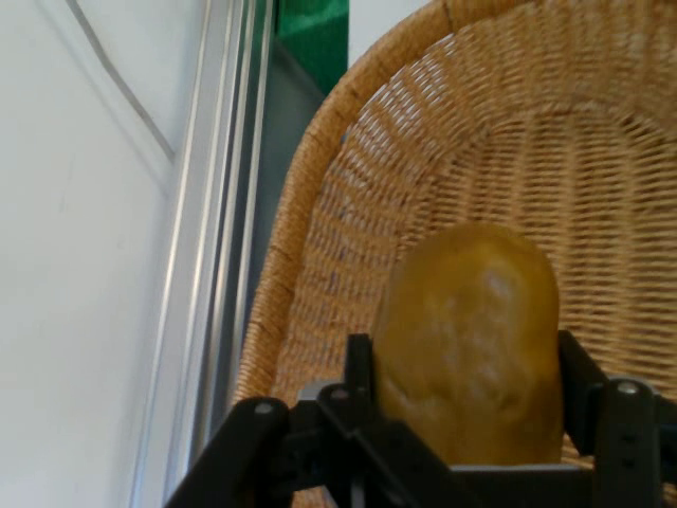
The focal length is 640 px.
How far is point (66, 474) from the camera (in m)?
0.465
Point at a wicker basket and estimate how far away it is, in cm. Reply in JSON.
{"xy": [525, 116], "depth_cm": 38.6}
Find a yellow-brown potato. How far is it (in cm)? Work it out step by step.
Location: (467, 364)
Opposite edges: (373, 348), (557, 341)
Size in the image = sqrt((557 - 373)^2 + (348 - 341)^2) = 184 px
True size: about 4.7 cm
Distance = focal length * true size / size in the image = 640 * 4.7 / 184 = 16.3 cm
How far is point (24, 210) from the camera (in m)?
0.476
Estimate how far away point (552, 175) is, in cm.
36.6
